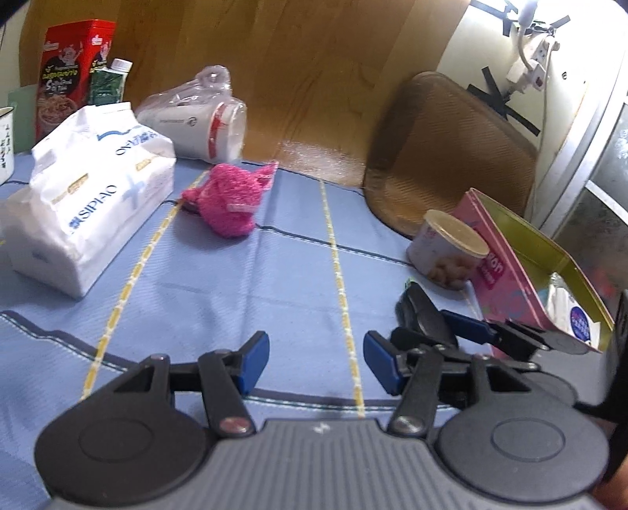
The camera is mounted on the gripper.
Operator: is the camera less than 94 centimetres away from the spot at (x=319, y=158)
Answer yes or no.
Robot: Yes
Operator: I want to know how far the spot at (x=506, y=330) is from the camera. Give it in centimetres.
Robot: 19.1 centimetres
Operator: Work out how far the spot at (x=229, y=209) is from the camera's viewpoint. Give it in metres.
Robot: 0.214 metres
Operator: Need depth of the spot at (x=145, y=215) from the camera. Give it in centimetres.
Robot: 21.1 centimetres
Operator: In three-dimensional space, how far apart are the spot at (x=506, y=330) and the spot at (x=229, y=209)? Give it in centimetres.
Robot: 23.7 centimetres
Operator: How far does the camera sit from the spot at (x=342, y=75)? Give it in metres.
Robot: 0.383 metres
